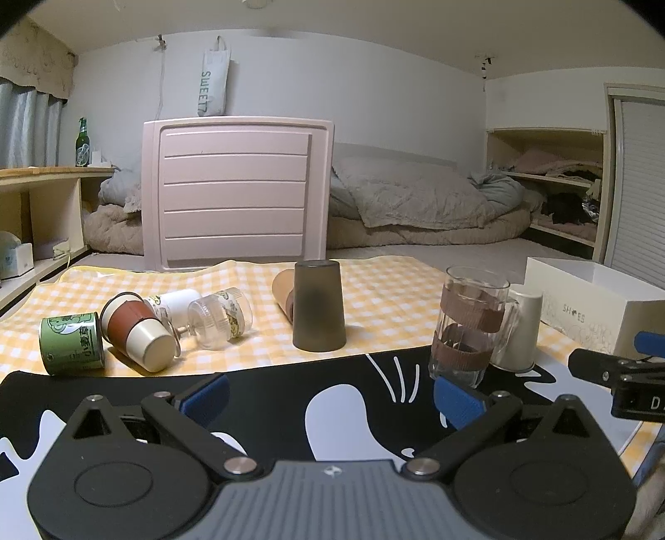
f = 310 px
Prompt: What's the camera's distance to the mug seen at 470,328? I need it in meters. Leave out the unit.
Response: 0.305

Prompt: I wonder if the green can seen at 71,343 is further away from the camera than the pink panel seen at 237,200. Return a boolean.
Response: False

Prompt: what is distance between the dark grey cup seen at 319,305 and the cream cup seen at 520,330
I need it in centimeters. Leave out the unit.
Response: 26.8

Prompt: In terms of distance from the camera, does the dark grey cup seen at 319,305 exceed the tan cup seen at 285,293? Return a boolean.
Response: False

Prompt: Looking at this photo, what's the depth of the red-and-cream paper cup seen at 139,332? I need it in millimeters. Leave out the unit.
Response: 329

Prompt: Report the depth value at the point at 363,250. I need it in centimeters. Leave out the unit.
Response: 106.0

